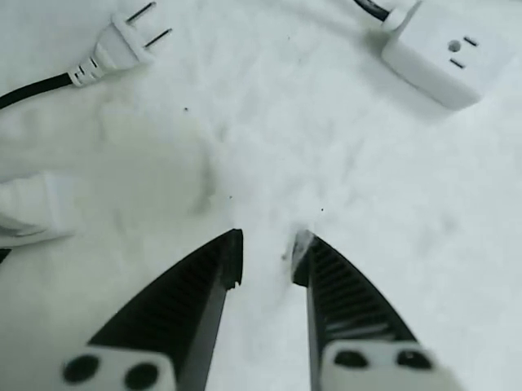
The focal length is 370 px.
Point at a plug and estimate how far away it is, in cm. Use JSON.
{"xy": [453, 60], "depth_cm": 16.1}
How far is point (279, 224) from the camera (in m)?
0.18
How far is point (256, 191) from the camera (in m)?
0.18
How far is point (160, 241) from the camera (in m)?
0.18
